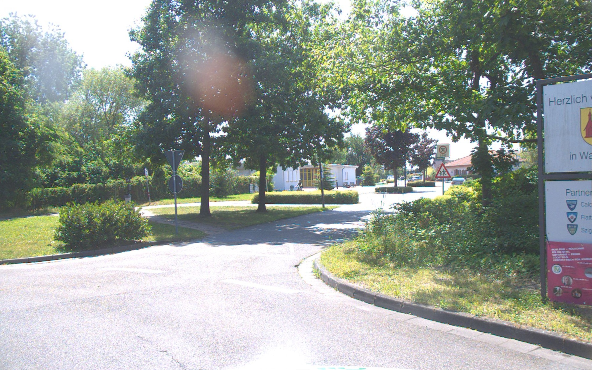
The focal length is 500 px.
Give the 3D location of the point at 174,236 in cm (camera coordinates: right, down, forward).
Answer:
(-401, 165, 1582)

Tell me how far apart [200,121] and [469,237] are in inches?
581

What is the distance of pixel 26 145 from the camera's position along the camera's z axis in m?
23.7

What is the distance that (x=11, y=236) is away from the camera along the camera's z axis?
16.0 m

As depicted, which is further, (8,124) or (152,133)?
(8,124)

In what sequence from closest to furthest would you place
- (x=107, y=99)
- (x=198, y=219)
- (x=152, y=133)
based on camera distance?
1. (x=152, y=133)
2. (x=198, y=219)
3. (x=107, y=99)

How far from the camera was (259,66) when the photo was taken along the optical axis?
17.6m

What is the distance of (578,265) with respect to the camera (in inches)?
230

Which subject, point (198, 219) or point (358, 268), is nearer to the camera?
point (358, 268)

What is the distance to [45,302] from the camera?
671 centimetres

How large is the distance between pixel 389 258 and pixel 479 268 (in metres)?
1.76

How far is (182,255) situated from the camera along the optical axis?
11.5 meters

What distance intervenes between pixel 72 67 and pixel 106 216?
36432mm

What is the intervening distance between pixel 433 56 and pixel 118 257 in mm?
8278

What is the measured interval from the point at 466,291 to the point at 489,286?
398 mm

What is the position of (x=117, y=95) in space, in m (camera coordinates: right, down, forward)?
(-15.62, -7.04, 42.52)

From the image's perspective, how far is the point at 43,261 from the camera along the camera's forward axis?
1152 centimetres

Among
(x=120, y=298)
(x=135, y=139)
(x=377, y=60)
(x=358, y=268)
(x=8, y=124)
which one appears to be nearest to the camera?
(x=120, y=298)

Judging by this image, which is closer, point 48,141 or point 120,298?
point 120,298

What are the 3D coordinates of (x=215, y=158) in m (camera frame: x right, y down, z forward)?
(-4.62, -1.24, 26.89)

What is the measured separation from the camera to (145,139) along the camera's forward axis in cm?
2053

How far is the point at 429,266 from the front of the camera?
27.6ft

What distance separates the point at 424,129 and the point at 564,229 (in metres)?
8.18
